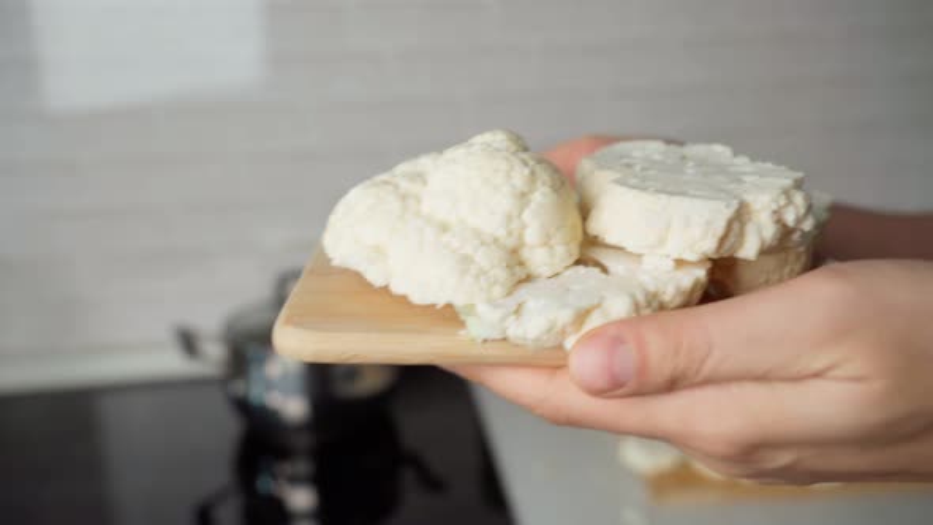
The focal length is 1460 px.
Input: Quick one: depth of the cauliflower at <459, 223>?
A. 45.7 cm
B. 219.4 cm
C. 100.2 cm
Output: A
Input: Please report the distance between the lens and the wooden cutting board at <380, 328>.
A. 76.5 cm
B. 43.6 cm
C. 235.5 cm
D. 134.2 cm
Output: B
